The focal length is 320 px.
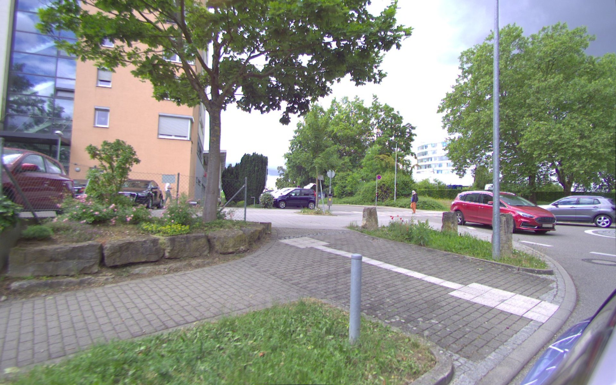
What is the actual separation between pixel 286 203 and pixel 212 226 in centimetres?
1709

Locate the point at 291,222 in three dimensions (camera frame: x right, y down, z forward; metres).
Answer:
(-0.43, 1.14, 11.35)

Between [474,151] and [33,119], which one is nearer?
[33,119]

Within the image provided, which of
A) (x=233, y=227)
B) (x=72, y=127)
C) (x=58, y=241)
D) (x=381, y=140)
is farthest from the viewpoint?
(x=381, y=140)

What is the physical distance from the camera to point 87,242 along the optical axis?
190 inches

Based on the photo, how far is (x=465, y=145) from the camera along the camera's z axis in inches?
1414

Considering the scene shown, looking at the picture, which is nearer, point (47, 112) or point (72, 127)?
point (72, 127)

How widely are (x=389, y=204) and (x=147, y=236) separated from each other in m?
29.0

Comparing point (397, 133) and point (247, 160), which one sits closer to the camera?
point (247, 160)

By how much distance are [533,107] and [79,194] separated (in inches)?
1344

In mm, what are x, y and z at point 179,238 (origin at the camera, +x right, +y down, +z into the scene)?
(-2214, 855, 5682)

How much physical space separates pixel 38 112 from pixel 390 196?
97.7 feet

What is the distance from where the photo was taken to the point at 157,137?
22708 millimetres

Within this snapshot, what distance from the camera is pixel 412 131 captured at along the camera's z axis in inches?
1767

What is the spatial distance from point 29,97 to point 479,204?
28505mm

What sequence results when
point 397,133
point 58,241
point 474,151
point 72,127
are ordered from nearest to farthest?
point 58,241
point 72,127
point 474,151
point 397,133

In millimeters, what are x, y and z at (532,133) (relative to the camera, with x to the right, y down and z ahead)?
(18990, -4393, 26454)

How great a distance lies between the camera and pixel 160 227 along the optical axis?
6085 millimetres

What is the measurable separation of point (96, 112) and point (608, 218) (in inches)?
1215

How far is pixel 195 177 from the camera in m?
29.0

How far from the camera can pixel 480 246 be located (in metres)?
7.30

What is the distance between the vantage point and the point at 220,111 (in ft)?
23.6

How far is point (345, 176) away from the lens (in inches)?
1648
